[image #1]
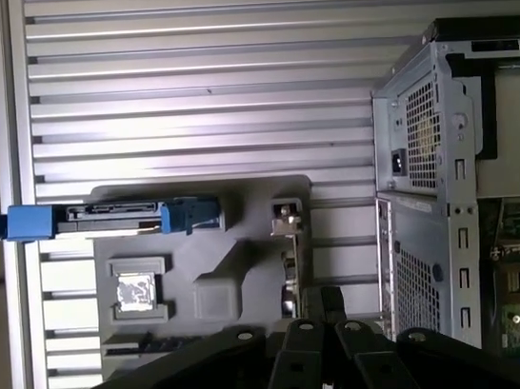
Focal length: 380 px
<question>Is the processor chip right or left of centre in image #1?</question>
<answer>left</answer>
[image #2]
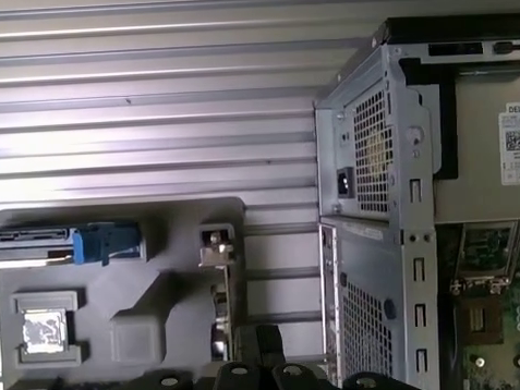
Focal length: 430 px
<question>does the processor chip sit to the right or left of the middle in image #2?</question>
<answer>left</answer>
